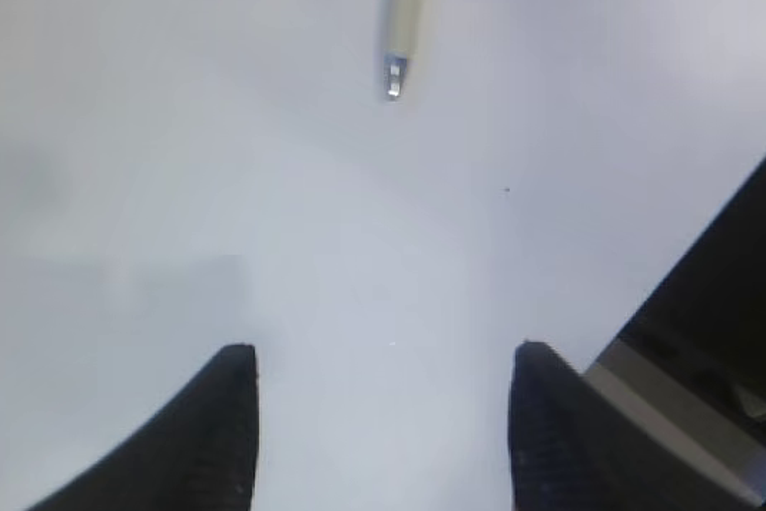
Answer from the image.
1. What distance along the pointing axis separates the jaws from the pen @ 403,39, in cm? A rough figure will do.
16 cm
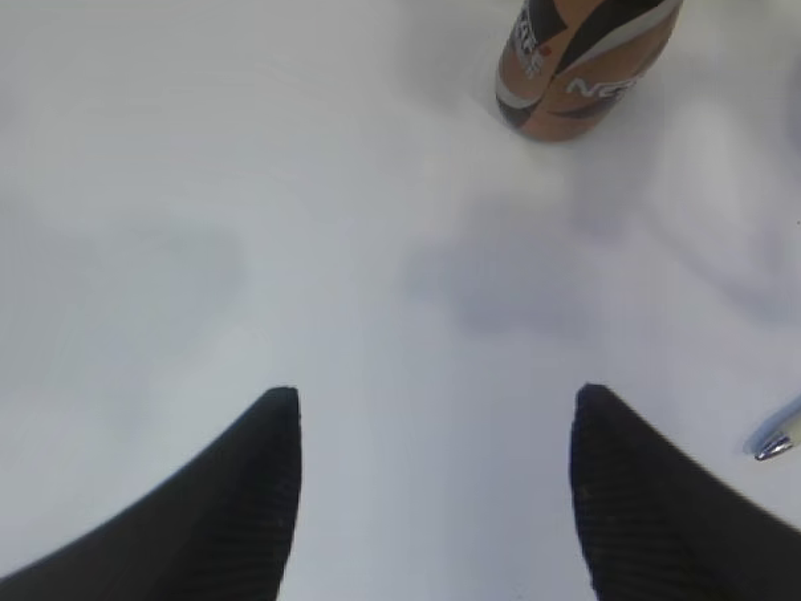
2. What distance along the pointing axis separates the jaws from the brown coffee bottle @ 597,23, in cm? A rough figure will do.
15 cm
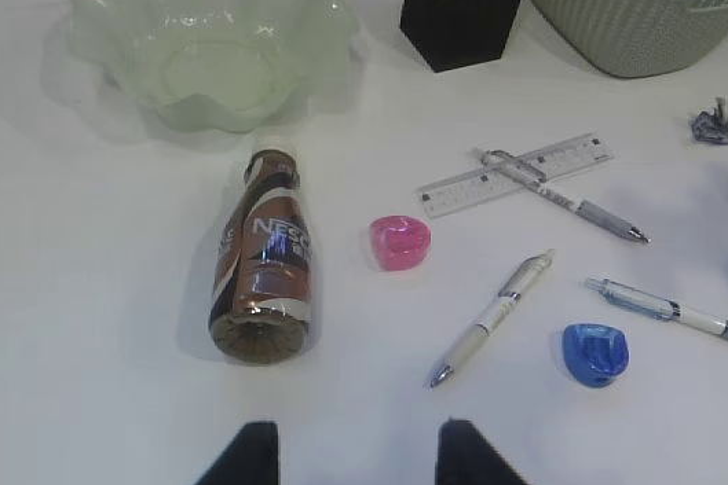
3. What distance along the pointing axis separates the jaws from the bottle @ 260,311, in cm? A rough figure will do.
24 cm
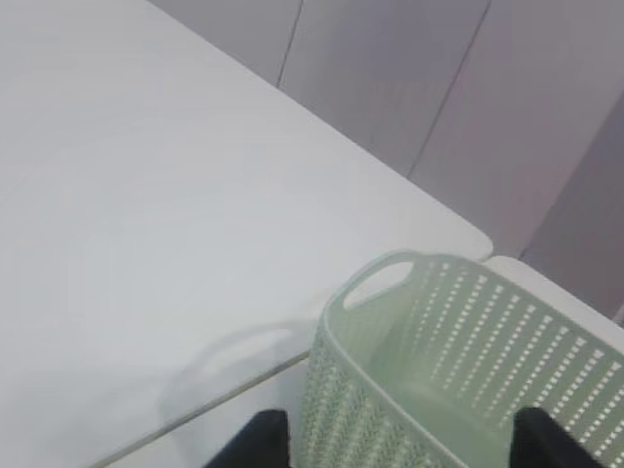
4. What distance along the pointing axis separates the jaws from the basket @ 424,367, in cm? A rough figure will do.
26 cm
